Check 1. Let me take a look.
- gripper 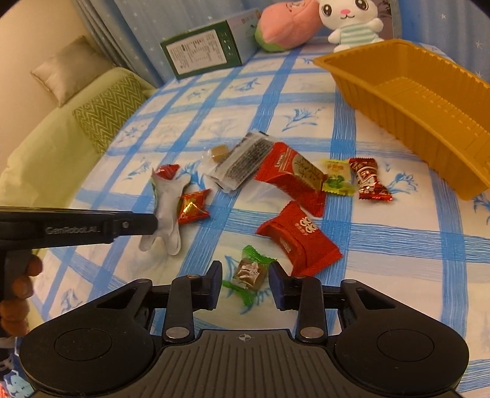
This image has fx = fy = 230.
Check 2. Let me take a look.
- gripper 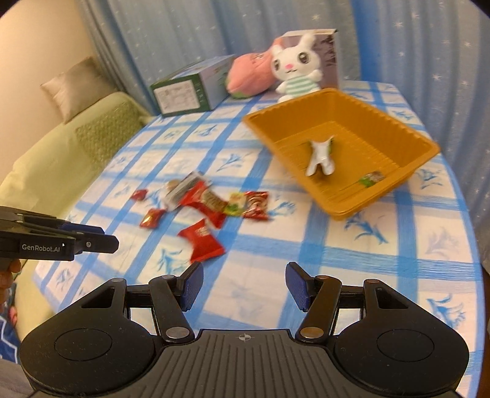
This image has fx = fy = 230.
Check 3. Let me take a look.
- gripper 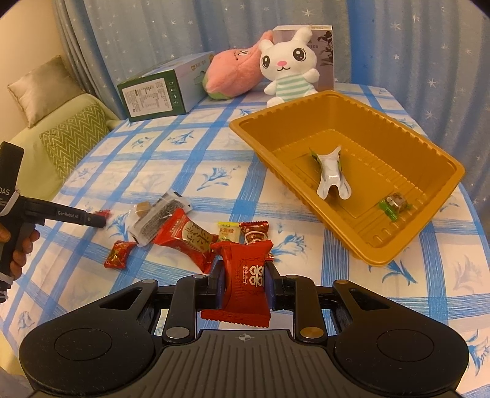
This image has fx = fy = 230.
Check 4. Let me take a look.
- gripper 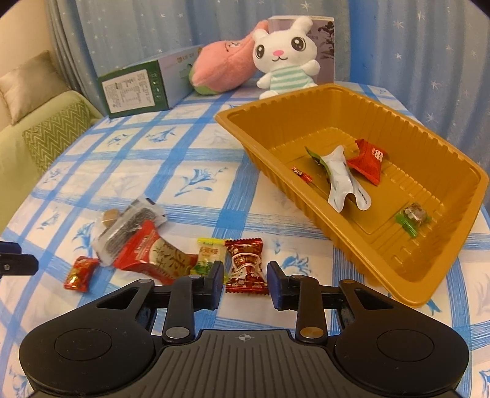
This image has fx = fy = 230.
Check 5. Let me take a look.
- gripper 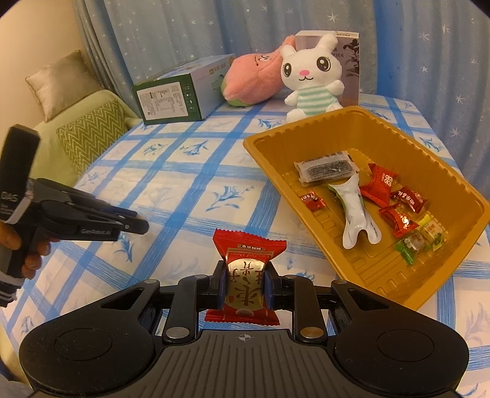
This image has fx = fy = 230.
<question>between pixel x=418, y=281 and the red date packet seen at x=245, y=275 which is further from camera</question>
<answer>Pixel x=418, y=281, by depth.</answer>
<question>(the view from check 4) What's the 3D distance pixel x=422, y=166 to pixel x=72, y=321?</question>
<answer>Around 13.1 inches, point to point.</answer>
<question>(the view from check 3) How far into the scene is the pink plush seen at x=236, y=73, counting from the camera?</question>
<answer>Close to 19.0 inches.</answer>
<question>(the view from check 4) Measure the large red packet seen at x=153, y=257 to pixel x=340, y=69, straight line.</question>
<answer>~26.2 inches</answer>
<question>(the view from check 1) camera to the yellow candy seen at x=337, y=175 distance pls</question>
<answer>Roughly 7.8 inches from the viewpoint.</answer>
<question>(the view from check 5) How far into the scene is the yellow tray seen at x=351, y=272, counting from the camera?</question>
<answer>Approximately 6.0 inches.</answer>
